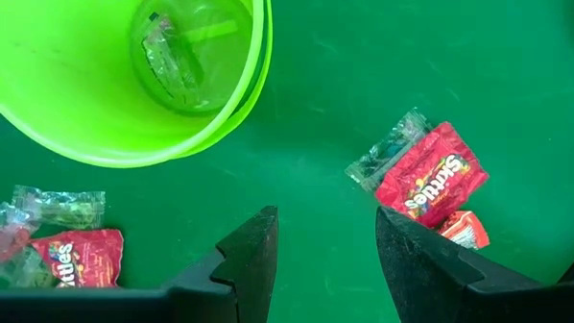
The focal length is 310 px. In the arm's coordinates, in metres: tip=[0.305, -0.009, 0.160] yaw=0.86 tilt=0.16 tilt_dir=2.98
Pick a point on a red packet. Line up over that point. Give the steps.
Red packet: pixel (80, 253)
Spot straight below the gripper: (334, 151)
Offset right in the image: about -0.227 m
Offset up in the image: about -0.092 m
Image right, in the arm's axes = (cos(yaw), sin(yaw)) = (cos(0.86), sin(0.86)) = (0.652, 0.758)
Image up, in the arm's axes = (-sin(yaw), cos(yaw)) = (-0.758, 0.652)
Move = offset right * image right + offset up * image up = -0.227 * (0.652, 0.758) + (-0.092) * (-0.758, 0.652) = (-0.078, -0.232) m
Goal = tip + move = (0.305, -0.009) + (-0.078, -0.232) = (0.227, -0.241) m
Distance to move = sqrt((-0.078)^2 + (-0.232)^2) = 0.245 m
Lined up before the move (within 0.02 m)? 0.245 >= 0.02, so no
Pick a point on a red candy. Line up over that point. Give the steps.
Red candy: pixel (436, 176)
Spot straight below the gripper: (334, 151)
Offset right in the image: about 0.085 m
Offset up in the image: about -0.019 m
Image right, in the arm's axes = (cos(yaw), sin(yaw)) = (cos(0.86), sin(0.86)) = (0.652, 0.758)
Image up, in the arm's axes = (-sin(yaw), cos(yaw)) = (-0.758, 0.652)
Move = offset right * image right + offset up * image up = 0.085 * (0.652, 0.758) + (-0.019) * (-0.758, 0.652) = (0.070, 0.052) m
Goal = tip + move = (0.305, -0.009) + (0.070, 0.052) = (0.375, 0.043) m
Distance to move = sqrt(0.070^2 + 0.052^2) = 0.087 m
Lined up before the move (within 0.02 m)? 0.087 >= 0.02, so no
